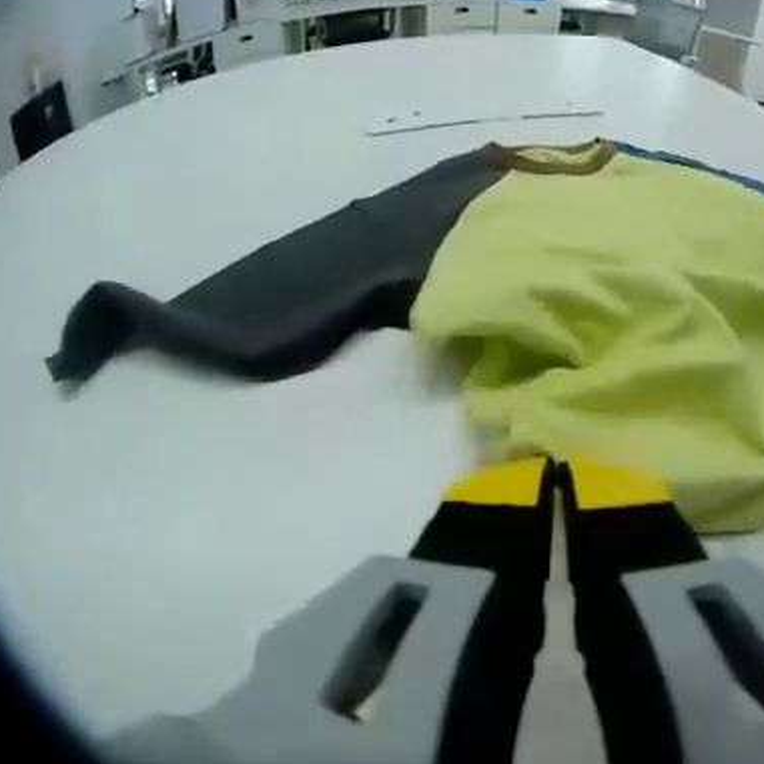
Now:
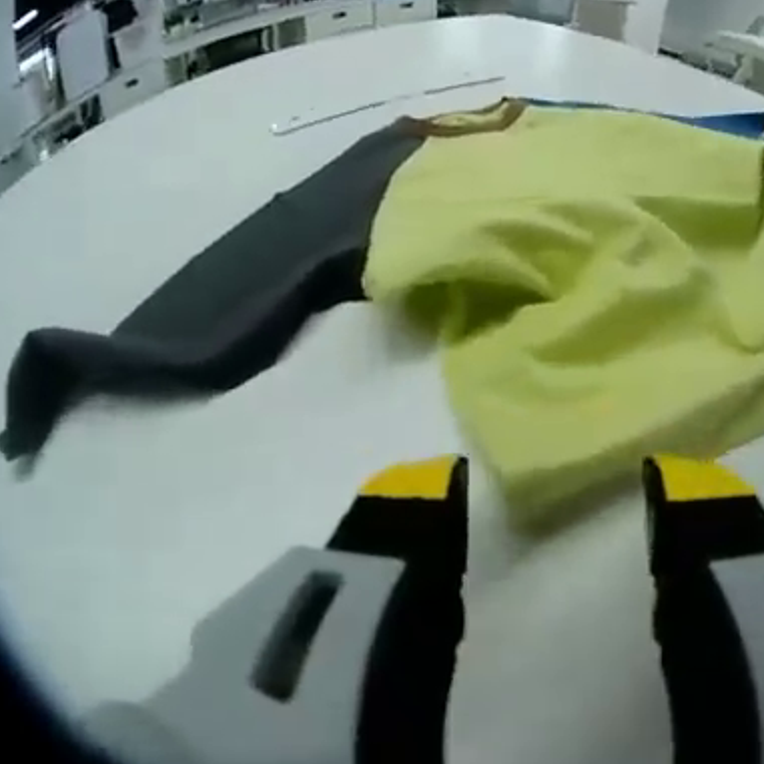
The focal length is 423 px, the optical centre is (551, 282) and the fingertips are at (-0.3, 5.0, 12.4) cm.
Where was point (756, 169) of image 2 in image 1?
out of view
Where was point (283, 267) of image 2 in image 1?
[341, 279]
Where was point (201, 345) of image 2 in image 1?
[251, 338]
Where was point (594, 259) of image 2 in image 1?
[632, 332]
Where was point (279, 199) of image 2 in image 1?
[354, 206]
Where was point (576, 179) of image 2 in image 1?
[641, 242]
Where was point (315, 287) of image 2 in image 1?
[365, 310]
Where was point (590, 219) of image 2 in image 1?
[636, 293]
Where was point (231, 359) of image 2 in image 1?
[276, 358]
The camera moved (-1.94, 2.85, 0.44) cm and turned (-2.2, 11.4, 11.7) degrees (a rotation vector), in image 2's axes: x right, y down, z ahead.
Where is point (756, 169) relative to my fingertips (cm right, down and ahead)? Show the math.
Match in image 1: out of view, so can't triangulate
Depth ~ 26.2 cm
Right of the camera ~ 14.3 cm
Down from the camera ~ -7.9 cm
From the fingertips = (right, down, depth) - fingertips = (14.3, -7.9, 26.2) - (-0.3, 5.0, 12.4) = (14.6, -12.9, 13.8) cm
Between the fingers? no
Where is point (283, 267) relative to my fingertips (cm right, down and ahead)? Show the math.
Match in image 1: (341, 279)
Lens distortion: too large to triangulate
Depth ~ 19.8 cm
Right of the camera ~ -14.7 cm
Down from the camera ~ -0.8 cm
From the fingertips = (right, down, depth) - fingertips = (-14.7, -0.8, 19.8) - (-0.3, 5.0, 12.4) = (-14.4, -5.8, 7.4) cm
Between the fingers? no
